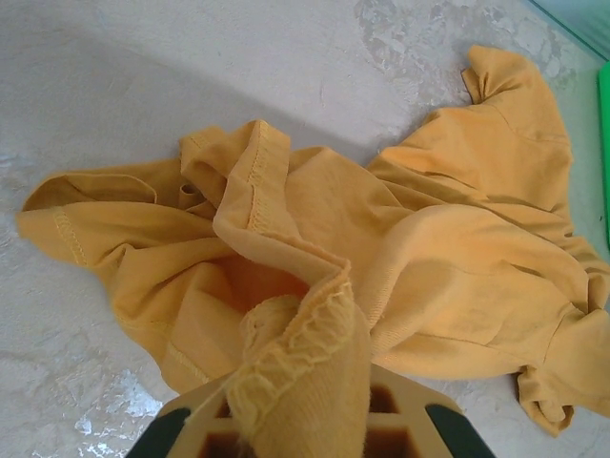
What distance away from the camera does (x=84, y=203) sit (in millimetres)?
197

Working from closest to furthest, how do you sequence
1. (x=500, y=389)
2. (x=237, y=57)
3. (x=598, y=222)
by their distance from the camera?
(x=237, y=57) → (x=500, y=389) → (x=598, y=222)

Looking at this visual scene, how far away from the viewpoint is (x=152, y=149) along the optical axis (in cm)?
24.3

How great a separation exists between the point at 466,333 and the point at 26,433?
0.305m

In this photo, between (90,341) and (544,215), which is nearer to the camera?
(90,341)

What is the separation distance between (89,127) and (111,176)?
0.039 m

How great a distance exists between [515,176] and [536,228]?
6.1 centimetres

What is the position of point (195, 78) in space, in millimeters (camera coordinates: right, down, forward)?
(-75, -105, 263)

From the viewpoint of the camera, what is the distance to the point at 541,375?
1.168 feet

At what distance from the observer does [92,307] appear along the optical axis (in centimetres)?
21.7

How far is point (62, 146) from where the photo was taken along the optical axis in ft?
0.719

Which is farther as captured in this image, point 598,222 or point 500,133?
point 598,222

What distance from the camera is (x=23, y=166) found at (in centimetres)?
20.9

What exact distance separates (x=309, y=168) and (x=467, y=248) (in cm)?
15.8

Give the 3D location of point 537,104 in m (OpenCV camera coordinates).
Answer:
(0.268, -0.138, 0.417)

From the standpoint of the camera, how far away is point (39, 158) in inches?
8.38

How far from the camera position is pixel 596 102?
21.56 inches

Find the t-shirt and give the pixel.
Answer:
(381, 259)
